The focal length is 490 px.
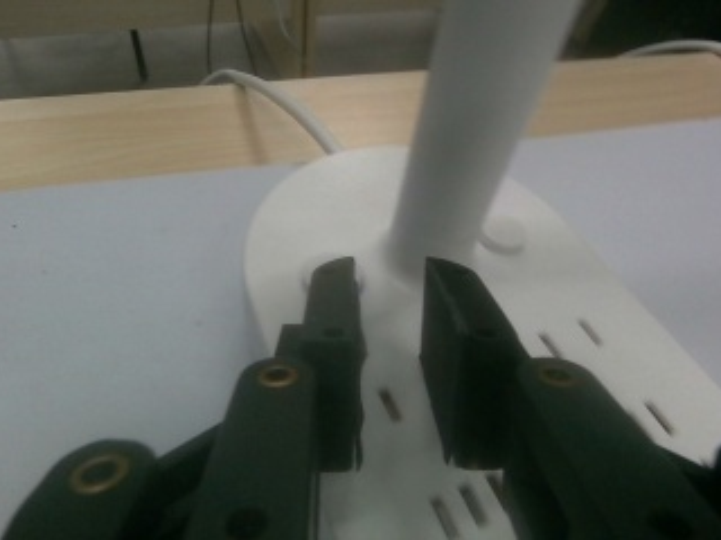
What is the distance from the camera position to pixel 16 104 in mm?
243

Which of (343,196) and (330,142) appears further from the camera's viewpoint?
(330,142)

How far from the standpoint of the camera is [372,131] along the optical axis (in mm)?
261

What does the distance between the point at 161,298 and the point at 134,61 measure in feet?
5.284

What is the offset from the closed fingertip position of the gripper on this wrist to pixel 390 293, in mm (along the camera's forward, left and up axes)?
(6, -2, 2)

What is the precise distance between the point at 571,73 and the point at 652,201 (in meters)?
0.152

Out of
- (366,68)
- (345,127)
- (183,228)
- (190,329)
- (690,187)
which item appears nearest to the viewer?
(190,329)

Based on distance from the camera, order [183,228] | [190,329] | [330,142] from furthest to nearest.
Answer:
1. [330,142]
2. [183,228]
3. [190,329]

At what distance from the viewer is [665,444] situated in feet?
0.316

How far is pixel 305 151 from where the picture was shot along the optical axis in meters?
0.244

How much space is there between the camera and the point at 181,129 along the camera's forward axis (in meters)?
0.245

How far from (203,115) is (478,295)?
21.4 cm

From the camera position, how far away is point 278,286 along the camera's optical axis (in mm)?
124

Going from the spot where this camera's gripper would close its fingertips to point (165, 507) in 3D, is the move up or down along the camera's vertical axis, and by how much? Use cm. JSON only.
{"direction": "down", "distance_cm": 2.0}

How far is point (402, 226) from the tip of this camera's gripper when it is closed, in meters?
0.018

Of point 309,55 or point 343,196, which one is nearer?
point 343,196

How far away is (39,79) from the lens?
4.527ft

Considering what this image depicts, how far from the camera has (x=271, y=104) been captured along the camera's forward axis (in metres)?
0.266

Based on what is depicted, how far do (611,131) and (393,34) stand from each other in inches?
62.10

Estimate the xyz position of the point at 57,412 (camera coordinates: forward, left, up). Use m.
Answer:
(0.127, 0.081, -0.038)

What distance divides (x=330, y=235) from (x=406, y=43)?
1656mm

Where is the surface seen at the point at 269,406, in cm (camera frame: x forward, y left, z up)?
(6.1, 1.2, -1.7)

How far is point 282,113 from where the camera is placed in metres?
0.261

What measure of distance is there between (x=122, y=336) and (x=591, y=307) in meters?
0.133

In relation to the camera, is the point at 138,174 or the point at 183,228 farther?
the point at 138,174

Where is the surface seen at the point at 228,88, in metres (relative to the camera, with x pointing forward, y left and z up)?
(0.271, 0.074, 0.102)

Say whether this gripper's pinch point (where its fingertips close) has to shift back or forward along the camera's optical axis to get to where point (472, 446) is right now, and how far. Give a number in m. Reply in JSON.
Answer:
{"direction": "back", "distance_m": 0.036}
